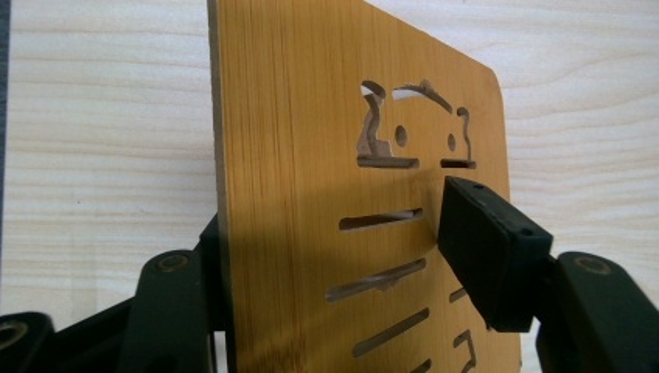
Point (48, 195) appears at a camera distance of 137 mm.
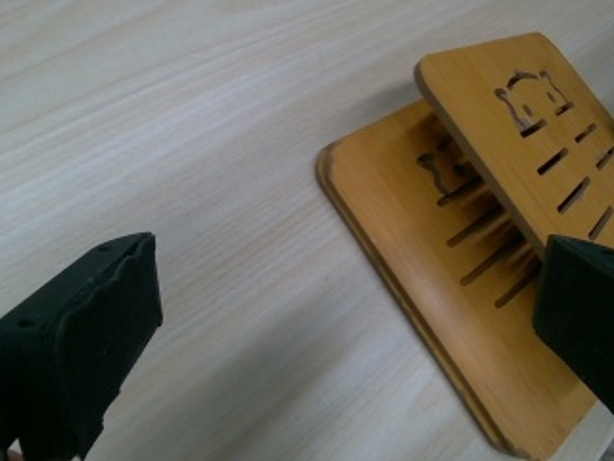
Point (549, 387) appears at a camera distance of 162 mm.
